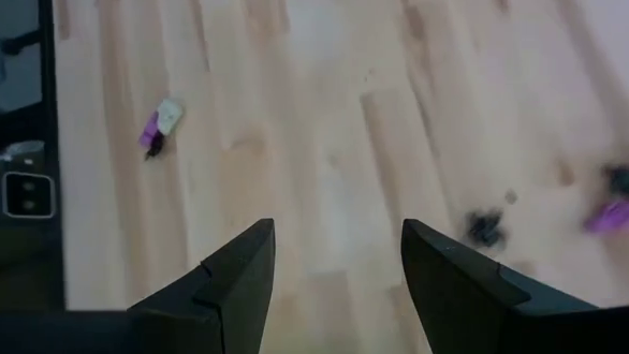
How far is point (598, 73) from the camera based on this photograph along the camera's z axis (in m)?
0.25

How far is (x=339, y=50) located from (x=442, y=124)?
0.359 ft

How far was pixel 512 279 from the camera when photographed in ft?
0.23

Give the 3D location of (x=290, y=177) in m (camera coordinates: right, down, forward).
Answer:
(-0.021, 0.000, 0.297)

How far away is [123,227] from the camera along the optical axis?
0.33 m

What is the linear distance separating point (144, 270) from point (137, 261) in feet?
0.04

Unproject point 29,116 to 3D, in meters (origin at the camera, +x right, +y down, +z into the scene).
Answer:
(-0.325, -0.069, 0.392)

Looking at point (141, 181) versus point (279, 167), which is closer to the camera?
point (279, 167)

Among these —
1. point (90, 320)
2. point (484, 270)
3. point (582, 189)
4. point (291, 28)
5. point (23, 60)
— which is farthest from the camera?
point (23, 60)

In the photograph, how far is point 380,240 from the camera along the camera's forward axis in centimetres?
27.0

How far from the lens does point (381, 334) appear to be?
25.8 centimetres

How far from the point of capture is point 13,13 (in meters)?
0.43

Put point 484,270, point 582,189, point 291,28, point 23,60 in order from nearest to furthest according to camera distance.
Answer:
point 484,270, point 582,189, point 291,28, point 23,60

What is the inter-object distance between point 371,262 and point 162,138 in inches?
8.94

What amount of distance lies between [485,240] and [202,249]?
229mm

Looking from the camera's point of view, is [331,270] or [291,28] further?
[291,28]

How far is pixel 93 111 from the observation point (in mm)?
365

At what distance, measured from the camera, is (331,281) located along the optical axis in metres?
0.27

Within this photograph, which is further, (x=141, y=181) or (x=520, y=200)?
(x=141, y=181)

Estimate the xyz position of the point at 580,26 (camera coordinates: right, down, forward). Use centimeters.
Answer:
(19.7, -11.2, 26.0)

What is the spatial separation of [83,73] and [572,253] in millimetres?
481

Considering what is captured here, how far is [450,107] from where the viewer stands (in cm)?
27.4

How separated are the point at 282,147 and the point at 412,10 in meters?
0.16
